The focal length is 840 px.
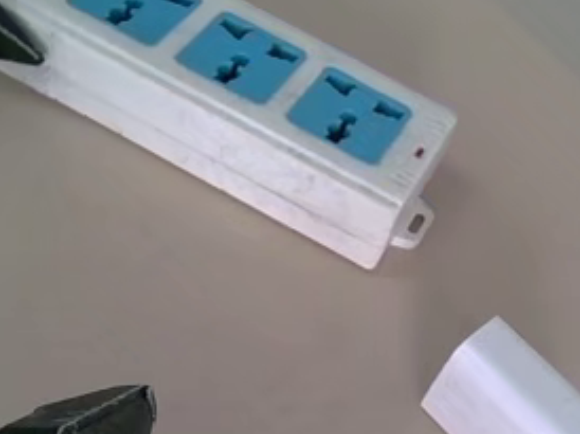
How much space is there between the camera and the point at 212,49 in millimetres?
285

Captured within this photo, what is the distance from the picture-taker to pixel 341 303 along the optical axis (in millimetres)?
284

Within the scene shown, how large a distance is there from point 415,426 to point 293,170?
0.09 metres

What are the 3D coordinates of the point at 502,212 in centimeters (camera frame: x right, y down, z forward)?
(8.1, -0.1, 31.8)

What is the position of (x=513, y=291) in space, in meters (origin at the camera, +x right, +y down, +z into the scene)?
(0.081, 0.027, 0.297)

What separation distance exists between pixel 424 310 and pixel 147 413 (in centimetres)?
19.8

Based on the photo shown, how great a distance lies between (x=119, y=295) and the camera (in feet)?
0.88

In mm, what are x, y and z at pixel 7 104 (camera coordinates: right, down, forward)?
(-98, -38, 306)

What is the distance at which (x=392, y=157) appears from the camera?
0.897 feet

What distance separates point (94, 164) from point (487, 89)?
0.540 feet

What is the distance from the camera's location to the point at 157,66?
0.27m

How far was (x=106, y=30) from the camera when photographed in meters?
0.28

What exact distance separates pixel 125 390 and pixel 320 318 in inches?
7.18

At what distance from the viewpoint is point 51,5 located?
0.28m

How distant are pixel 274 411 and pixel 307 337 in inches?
1.19

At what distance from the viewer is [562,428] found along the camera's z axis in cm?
22.5

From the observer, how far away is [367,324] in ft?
0.92

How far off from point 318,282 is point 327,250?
0.01m
